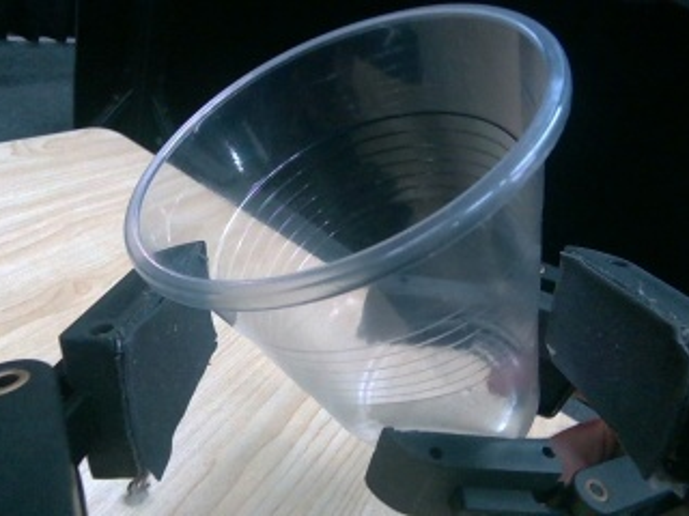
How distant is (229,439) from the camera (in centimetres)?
27.2

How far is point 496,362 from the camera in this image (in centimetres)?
9.1

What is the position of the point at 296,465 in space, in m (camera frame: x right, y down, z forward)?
(-0.029, 0.124, 0.276)

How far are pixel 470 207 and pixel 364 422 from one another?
0.214 ft

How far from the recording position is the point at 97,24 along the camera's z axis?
1.287 metres

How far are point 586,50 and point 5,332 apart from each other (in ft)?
2.970

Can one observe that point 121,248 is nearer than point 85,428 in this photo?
No

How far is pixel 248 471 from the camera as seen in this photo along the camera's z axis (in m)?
0.262

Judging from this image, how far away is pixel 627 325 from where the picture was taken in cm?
7.8

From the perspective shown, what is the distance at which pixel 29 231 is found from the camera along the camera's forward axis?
0.344 m

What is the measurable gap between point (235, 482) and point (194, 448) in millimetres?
30

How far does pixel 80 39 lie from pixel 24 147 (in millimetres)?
1132

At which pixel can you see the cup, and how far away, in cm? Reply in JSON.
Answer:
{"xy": [367, 267], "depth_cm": 5.8}

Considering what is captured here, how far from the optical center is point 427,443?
0.331ft

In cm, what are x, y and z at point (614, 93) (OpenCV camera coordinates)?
(46.1, -28.2, 79.9)

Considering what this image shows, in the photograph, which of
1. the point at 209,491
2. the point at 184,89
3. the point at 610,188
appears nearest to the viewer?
the point at 209,491

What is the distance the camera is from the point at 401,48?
81 mm

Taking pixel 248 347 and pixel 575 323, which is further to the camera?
pixel 248 347
